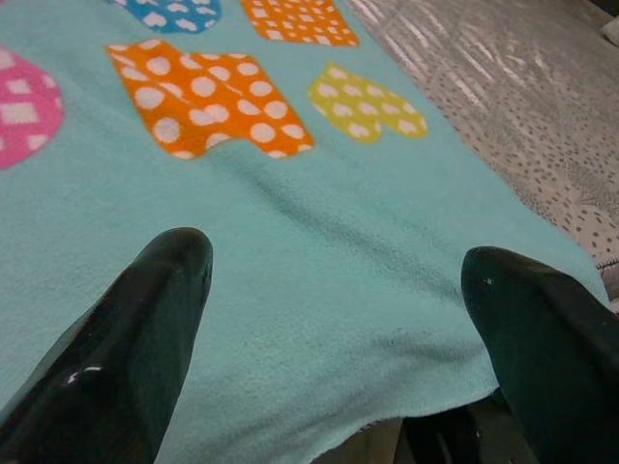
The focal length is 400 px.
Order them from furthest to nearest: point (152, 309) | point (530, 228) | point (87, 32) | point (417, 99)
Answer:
point (417, 99) → point (530, 228) → point (87, 32) → point (152, 309)

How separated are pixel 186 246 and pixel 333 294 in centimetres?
15.4

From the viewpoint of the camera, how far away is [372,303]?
0.783 ft

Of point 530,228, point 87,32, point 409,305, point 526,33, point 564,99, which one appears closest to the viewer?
point 409,305

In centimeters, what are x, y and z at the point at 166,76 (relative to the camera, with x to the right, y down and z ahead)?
(-11.8, -12.2, 31.0)

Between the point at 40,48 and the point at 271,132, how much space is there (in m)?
0.17

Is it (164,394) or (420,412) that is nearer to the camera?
(164,394)

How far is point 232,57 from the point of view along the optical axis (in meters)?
0.36

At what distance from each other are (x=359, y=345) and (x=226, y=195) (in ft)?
0.41

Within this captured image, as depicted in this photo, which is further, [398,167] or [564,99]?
[564,99]

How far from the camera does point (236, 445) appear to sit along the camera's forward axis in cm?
18.3

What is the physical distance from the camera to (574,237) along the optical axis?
38.2 cm

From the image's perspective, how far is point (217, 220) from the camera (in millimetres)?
238

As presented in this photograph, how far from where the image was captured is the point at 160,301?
2.71 inches

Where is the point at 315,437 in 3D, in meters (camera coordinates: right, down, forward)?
(0.000, 0.111, 0.211)

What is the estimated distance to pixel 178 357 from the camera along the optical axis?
8.0cm

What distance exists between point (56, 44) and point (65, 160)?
0.398 ft

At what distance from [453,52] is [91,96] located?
20.29 inches

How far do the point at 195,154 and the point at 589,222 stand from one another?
394 millimetres

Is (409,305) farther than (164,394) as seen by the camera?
Yes

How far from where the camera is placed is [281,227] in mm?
252

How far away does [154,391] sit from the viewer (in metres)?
0.07

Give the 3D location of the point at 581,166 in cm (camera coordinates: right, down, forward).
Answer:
(33.1, -8.1, 49.0)
